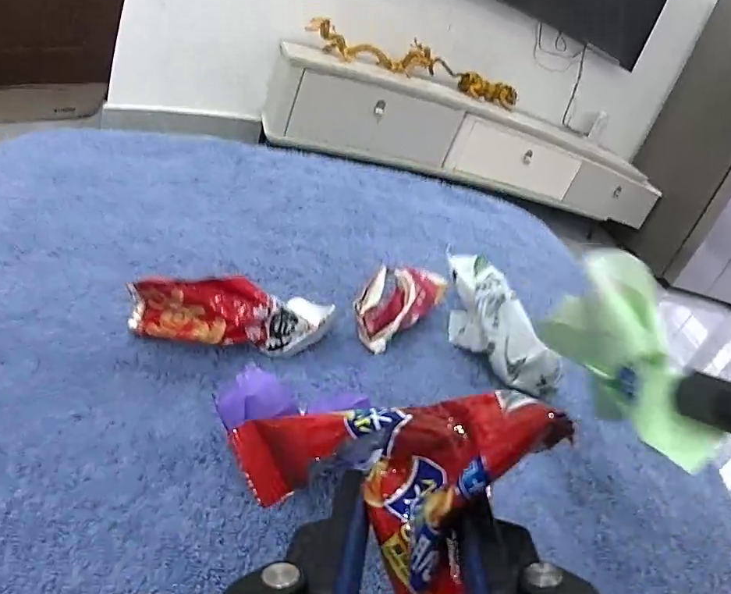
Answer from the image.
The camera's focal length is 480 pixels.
Operator: Give a pixel on a white printed bag, and its distance along the optical axis in cm.
Robot: 498,332, 26.3cm
Operator: Compute the depth of the crumpled red snack bag at 420,457 in camera coordinates. (Unit: cm)
Robot: About 10.5cm from the camera.
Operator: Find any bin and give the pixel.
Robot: I can't spot any bin.
Operator: Find a green paper and give the pixel.
Robot: 623,348
Operator: Out of the surface at 231,183 and the surface at 641,232, which one is the farther away?
Robot: The surface at 641,232 lies farther out.
Operator: Is a white TV cabinet visible?
Robot: yes
